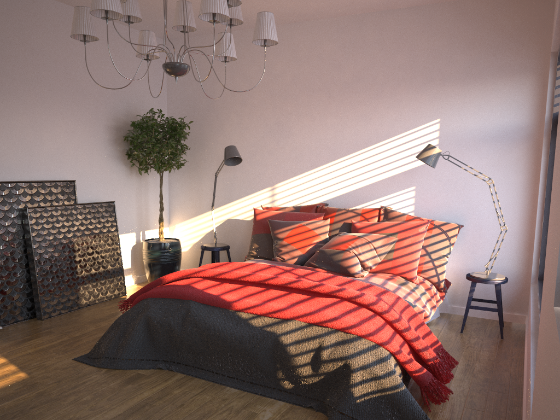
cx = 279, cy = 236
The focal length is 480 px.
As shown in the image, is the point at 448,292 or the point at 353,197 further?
the point at 353,197

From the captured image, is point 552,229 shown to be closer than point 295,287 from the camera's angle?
Yes

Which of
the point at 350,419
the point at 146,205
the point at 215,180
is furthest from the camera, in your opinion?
the point at 146,205

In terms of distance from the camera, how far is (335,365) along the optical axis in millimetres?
2745

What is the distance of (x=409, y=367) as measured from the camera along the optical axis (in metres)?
2.73

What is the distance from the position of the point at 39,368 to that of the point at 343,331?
2.10 m

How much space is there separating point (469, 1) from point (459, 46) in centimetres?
39

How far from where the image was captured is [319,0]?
175 inches

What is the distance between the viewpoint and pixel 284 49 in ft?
17.1

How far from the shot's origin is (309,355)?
2.87 meters

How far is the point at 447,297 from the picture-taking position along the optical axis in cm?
464

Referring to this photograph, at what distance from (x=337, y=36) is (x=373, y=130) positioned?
1.03m

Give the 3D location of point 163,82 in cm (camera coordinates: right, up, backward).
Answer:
(-142, 188, -593)

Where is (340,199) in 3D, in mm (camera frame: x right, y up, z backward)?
(639, 389, -5122)

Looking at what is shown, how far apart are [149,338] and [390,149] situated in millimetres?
2935

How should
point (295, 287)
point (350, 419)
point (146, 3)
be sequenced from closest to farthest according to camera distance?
point (350, 419)
point (295, 287)
point (146, 3)

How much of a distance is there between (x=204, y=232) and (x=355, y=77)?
2.54m

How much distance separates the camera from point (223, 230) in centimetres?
585

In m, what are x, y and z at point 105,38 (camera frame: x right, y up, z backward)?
(-1.84, 2.08, -5.09)

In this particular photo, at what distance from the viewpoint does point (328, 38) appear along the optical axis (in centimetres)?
498

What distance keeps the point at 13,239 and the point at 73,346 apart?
1.21 meters

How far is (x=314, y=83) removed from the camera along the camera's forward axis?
16.7 feet

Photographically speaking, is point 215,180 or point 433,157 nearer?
point 433,157
